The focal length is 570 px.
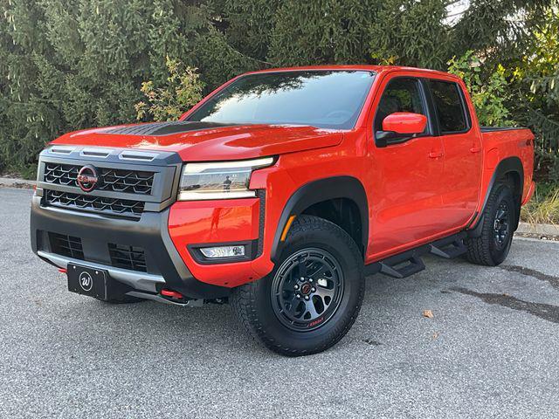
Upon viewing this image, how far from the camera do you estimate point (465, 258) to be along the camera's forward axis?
5.92m

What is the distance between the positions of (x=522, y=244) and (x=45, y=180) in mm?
5524

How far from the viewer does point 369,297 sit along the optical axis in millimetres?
4645

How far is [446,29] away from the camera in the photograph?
27.9 ft

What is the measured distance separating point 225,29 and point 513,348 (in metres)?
9.55

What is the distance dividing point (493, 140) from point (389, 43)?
377 centimetres

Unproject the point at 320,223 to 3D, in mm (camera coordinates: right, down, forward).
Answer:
(251, 82, 3441)

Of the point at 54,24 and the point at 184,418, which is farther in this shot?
the point at 54,24

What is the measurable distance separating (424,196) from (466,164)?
81 cm

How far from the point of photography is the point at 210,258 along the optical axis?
119 inches

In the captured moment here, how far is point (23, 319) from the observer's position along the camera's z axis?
4043 millimetres

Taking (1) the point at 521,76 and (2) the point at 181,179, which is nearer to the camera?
(2) the point at 181,179

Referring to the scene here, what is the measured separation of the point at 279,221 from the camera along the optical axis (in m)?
3.13

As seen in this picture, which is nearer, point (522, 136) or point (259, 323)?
point (259, 323)

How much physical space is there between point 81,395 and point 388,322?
2130 millimetres

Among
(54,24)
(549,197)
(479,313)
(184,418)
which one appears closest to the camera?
(184,418)

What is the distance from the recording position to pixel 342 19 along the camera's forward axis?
9023 millimetres

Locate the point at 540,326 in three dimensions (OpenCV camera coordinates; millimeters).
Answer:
(1851, 834, 4039)

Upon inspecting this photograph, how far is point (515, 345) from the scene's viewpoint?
369 centimetres

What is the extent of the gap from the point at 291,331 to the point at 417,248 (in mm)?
1561

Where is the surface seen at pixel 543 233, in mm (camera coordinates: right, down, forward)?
(3493, 318, 7520)

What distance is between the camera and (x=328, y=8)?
8773 mm

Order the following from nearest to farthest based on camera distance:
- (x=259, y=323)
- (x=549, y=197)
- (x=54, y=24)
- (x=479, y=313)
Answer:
(x=259, y=323), (x=479, y=313), (x=549, y=197), (x=54, y=24)
